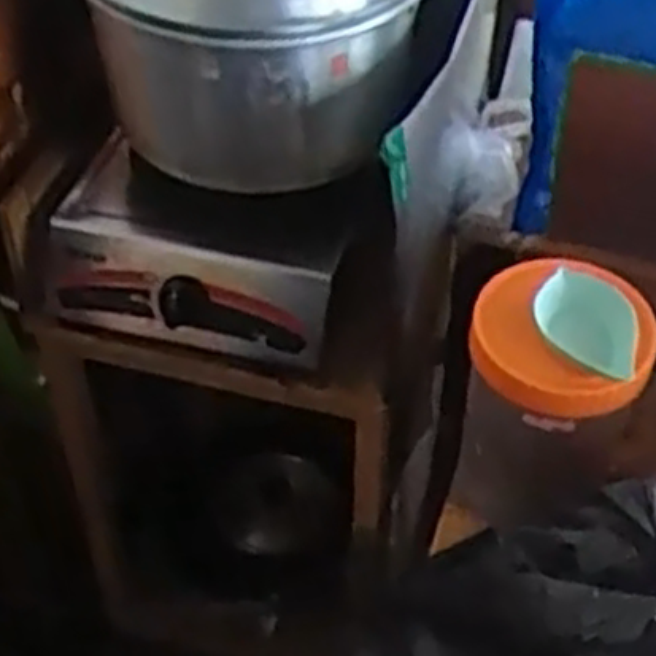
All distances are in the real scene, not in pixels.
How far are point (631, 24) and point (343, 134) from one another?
0.259m

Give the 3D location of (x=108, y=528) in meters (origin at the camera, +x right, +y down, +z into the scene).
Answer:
(-0.303, 0.278, 1.641)

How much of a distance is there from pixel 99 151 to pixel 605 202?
0.558 m

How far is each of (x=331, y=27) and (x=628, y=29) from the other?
9.63 inches

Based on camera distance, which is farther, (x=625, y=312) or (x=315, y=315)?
(x=315, y=315)

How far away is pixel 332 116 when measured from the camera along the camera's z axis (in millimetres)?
1017

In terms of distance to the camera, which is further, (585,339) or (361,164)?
(361,164)

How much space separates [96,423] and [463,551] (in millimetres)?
1098

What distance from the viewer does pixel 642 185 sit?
1018 mm

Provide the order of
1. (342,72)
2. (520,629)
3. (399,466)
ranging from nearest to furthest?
(520,629) < (342,72) < (399,466)

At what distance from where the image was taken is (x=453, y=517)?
0.903 meters

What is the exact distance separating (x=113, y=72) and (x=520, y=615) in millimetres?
781

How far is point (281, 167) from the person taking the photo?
1.094 meters

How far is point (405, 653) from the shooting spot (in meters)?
0.678

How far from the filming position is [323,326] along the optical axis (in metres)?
1.154

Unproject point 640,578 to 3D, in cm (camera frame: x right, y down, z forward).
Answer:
(16.1, 13.0, 58.9)

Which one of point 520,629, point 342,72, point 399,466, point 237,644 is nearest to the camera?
point 520,629

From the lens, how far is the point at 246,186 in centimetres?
113.8

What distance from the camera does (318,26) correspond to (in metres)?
0.989

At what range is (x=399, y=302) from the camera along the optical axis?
1.137 m

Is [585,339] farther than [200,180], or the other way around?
[200,180]

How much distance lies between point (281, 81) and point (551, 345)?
38.0cm

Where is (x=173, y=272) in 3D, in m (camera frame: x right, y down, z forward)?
(-0.148, -0.053, 1.152)
